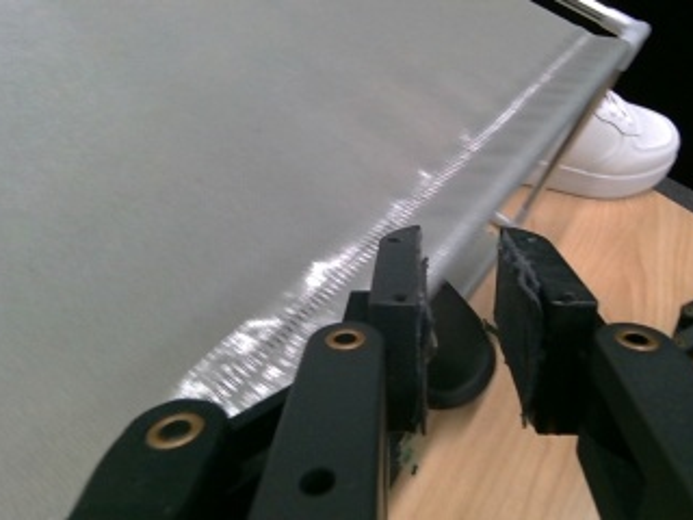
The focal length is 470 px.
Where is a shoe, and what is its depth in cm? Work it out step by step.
Pixel: (616, 161)
Endpoints: (596, 199), (642, 108)
Apparent span = sqrt((642 - 596)**2 + (199 - 108)**2) = 102 px
True span ~ 10.6 cm
Distance = focal length * true span / apparent span = 470 * 10.6 / 102 = 48.8 cm
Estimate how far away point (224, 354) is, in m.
0.124
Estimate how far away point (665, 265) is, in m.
0.459
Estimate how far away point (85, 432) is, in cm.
10.7
